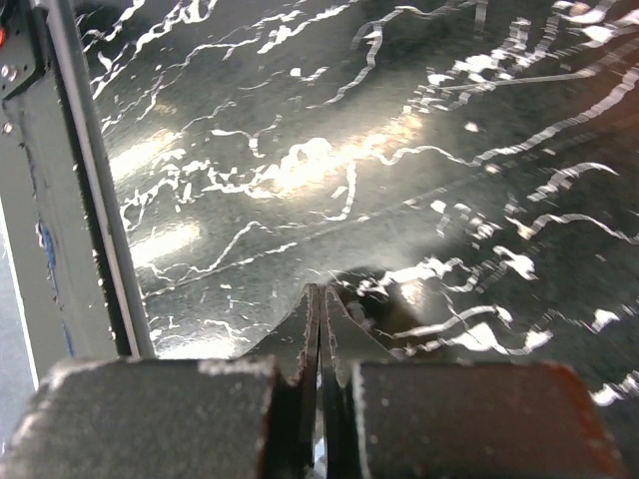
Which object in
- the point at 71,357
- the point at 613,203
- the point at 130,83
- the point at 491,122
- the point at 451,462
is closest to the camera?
the point at 451,462

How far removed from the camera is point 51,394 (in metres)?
0.033

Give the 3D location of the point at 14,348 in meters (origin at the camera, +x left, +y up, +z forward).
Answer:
(0.326, -0.111, 0.407)

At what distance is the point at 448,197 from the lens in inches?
9.11

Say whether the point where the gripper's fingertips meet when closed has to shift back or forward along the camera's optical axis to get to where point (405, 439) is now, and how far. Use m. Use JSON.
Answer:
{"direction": "back", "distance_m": 0.113}

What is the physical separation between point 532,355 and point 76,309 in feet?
1.252

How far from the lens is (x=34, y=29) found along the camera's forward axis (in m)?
0.385

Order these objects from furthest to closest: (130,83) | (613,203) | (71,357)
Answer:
(71,357) > (130,83) > (613,203)

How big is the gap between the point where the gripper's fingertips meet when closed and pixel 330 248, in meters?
0.115

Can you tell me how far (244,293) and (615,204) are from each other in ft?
0.774

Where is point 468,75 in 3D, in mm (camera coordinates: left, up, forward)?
(-85, 98, 226)

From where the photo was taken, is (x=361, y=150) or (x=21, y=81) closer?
(x=361, y=150)

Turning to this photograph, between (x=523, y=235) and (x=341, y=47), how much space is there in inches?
6.51

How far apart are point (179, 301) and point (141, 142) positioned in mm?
141

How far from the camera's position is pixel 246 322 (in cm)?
29.2

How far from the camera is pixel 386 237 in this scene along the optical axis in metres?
0.247

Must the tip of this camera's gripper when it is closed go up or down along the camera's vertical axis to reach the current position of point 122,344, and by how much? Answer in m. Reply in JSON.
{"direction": "down", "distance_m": 0.071}

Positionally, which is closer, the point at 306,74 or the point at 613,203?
the point at 613,203

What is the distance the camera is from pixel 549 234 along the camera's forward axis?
0.689ft

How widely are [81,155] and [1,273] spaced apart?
0.169 m

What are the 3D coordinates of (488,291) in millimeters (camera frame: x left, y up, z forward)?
(-94, -28, 223)

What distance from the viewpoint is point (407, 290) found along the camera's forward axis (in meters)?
0.242

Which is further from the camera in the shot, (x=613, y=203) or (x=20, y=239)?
(x=20, y=239)

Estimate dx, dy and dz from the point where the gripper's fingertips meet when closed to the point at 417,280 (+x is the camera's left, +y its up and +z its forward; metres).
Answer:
(-0.060, -0.003, 0.090)

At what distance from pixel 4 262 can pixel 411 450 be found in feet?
1.686

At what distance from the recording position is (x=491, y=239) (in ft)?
0.728

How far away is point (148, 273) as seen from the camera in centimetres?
33.2
